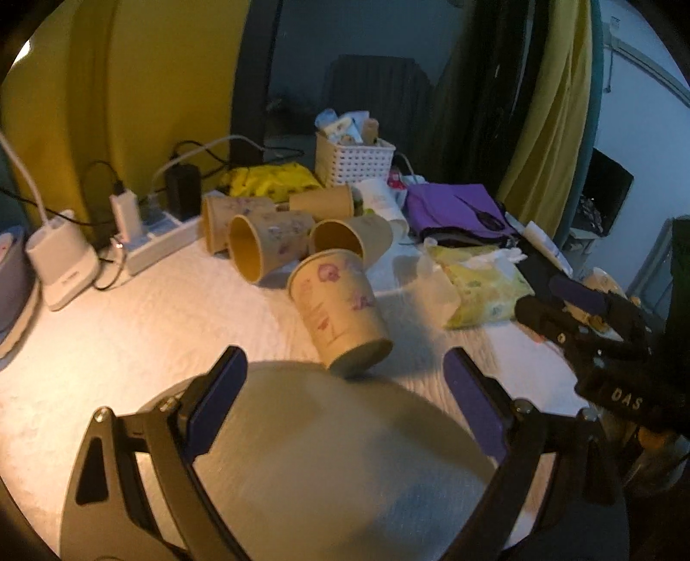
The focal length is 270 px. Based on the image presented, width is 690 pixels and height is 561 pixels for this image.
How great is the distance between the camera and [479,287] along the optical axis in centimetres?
24.0

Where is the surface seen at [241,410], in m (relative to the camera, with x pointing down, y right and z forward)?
(0.097, -0.075, 0.168)

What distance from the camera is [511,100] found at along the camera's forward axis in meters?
0.62

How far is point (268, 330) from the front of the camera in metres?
0.23

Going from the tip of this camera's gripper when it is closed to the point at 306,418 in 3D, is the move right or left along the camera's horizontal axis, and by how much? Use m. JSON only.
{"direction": "left", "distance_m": 0.026}

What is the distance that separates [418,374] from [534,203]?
0.91 meters

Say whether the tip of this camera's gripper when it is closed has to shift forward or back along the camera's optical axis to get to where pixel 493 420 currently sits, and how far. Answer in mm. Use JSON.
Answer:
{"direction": "back", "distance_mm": 62}

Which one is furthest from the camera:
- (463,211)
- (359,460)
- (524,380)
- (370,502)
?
(463,211)

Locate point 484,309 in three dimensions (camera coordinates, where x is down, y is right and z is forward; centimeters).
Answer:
(3.0, 14.6, 24.5)

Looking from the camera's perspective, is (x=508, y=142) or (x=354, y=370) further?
(x=508, y=142)

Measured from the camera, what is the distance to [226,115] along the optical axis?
28.7 centimetres

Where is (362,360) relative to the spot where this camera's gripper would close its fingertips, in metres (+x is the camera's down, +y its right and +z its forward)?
(0.026, 0.015, 0.060)

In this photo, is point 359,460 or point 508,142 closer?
point 359,460

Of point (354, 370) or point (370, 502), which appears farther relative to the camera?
point (354, 370)

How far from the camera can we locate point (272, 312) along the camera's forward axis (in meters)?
0.25

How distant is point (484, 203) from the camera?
0.44 metres

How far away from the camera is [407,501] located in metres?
0.13

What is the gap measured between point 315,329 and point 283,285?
10.3cm

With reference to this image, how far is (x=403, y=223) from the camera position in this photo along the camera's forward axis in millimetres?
331

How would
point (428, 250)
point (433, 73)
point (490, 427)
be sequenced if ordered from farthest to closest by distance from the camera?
1. point (433, 73)
2. point (428, 250)
3. point (490, 427)

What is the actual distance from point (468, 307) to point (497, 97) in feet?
2.90

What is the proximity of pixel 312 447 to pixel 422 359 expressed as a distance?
0.13 metres

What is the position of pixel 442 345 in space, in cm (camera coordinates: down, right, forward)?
(6.6, 10.0, 24.6)

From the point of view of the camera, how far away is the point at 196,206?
29.9cm

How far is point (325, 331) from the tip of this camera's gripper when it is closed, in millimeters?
54

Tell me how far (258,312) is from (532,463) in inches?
9.59

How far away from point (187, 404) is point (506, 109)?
41.92 inches
